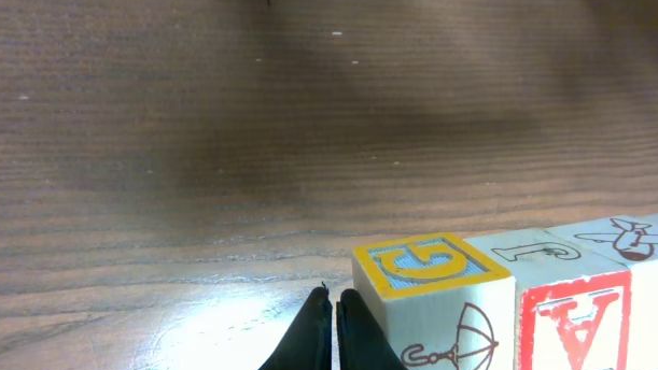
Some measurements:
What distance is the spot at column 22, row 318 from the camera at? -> ~0.148 m
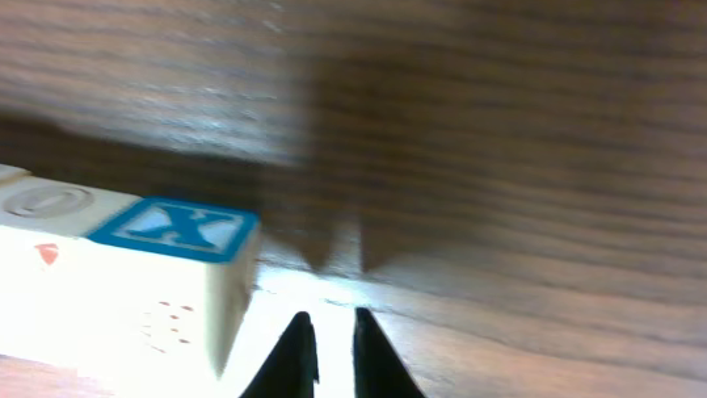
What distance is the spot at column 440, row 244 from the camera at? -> ~0.110 m
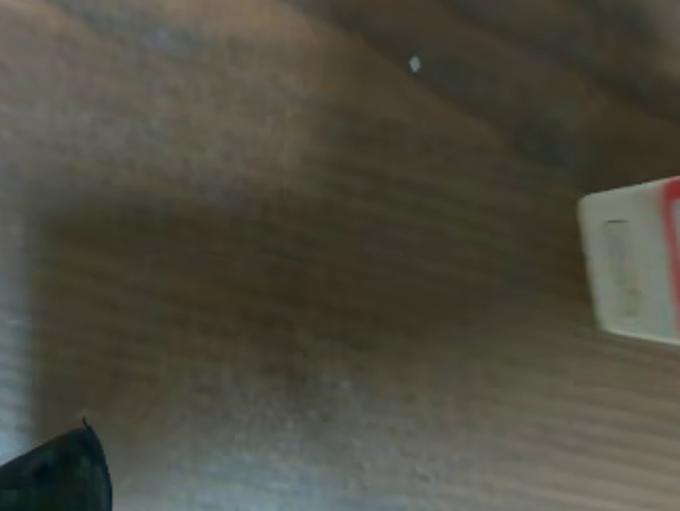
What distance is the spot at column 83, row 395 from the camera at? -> ~0.131 m
